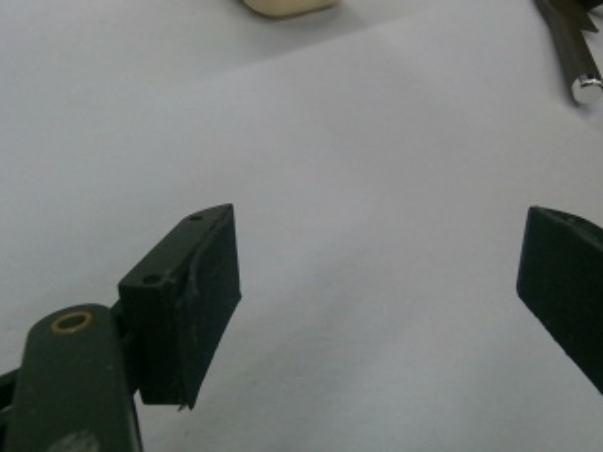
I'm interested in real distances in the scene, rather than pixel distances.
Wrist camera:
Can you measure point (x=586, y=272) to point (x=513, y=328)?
10.5 cm.

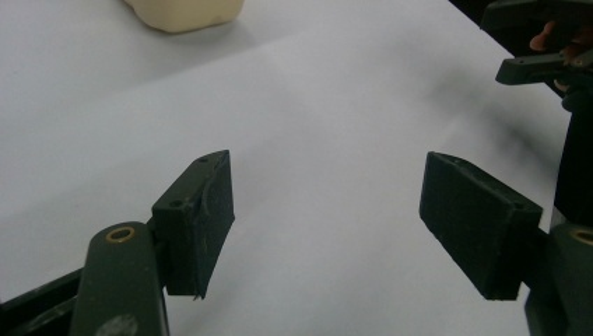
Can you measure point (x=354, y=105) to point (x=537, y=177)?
22.2 cm.

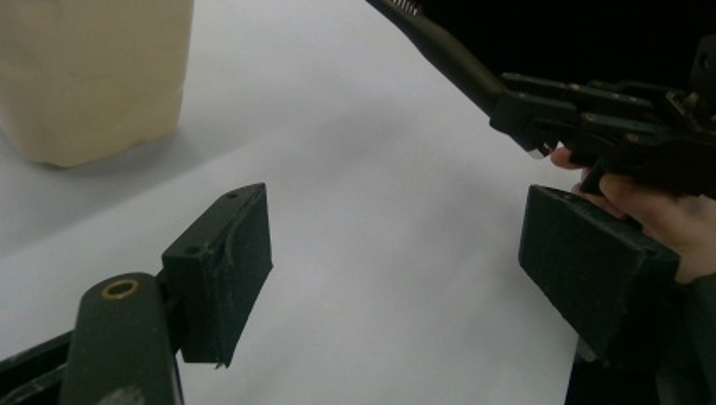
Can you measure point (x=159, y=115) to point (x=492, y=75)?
18.8 cm.

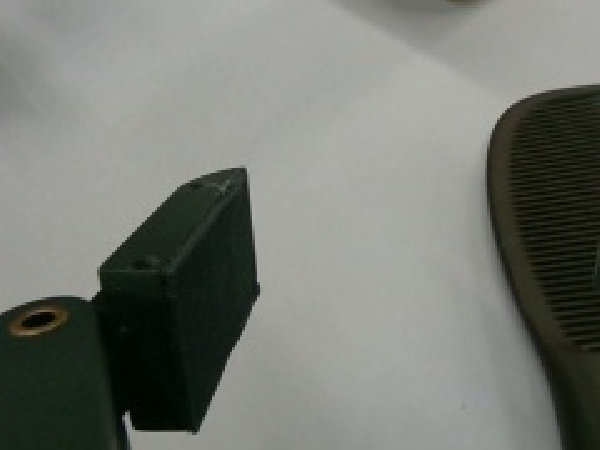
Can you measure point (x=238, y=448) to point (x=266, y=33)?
19.7 cm.

